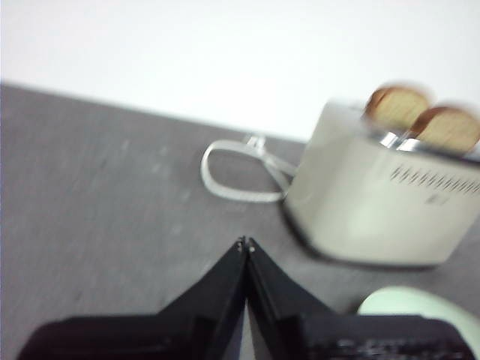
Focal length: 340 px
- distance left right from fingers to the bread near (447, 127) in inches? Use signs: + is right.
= +9.5
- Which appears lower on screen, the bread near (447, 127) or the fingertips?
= the fingertips
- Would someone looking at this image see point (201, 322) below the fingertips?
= yes
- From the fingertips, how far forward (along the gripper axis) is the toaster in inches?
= 9.8
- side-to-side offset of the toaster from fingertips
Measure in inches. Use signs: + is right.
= +6.0
